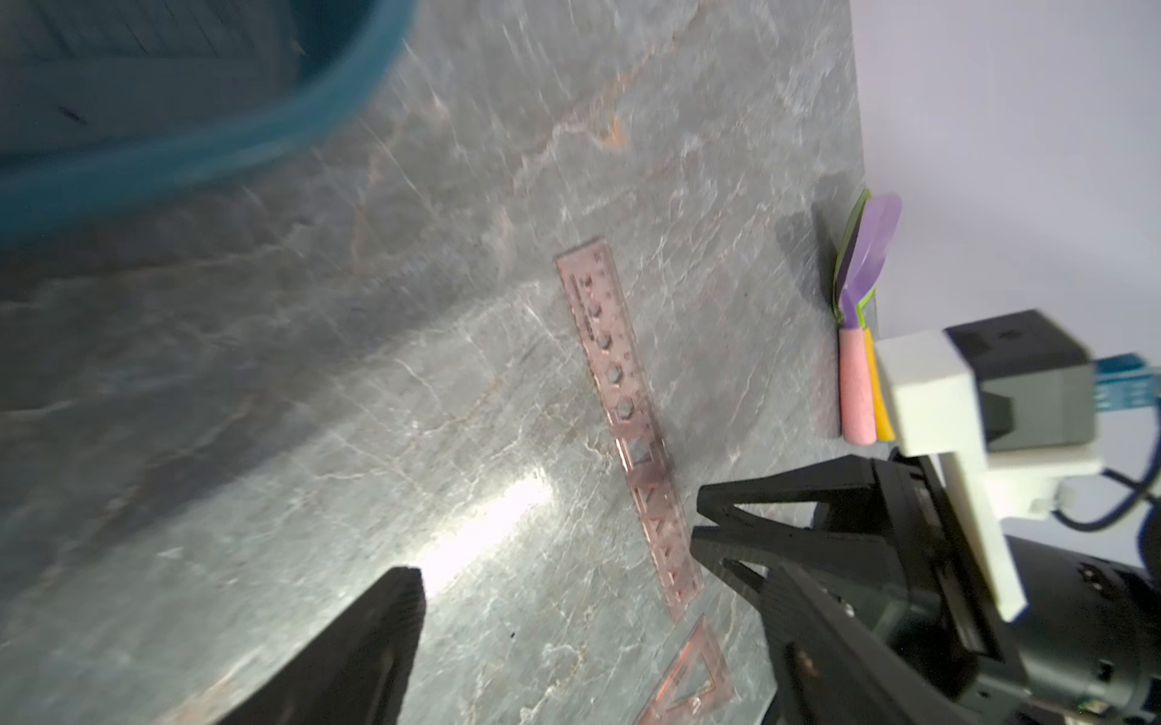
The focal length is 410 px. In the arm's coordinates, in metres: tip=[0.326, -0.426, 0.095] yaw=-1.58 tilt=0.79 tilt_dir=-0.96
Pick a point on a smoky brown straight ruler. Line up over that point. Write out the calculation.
Smoky brown straight ruler: pixel (586, 267)
Going straight down, the gripper lands at: (457, 493)
Gap right in the picture ≈ 0.060 m
Gap up in the picture ≈ 0.084 m
Picture right, in the arm's axes = (cos(yaw), sin(yaw)) = (cos(-1.58), sin(-1.58)) = (-0.009, -1.000)
Picture up, in the arm's axes = (-sin(yaw), cos(yaw)) = (1.000, -0.009)
Move = gap right * picture right + gap up * picture up = 0.060 * (-0.009, -1.000) + 0.084 * (1.000, -0.009) = (0.083, -0.061) m
New position = tip + move = (0.326, -0.426) + (0.083, -0.061) = (0.409, -0.487) m
Distance to move = sqrt(0.083^2 + (-0.061)^2) = 0.103 m
Lined up before moving (within 0.02 m)? 0.103 >= 0.02, so no
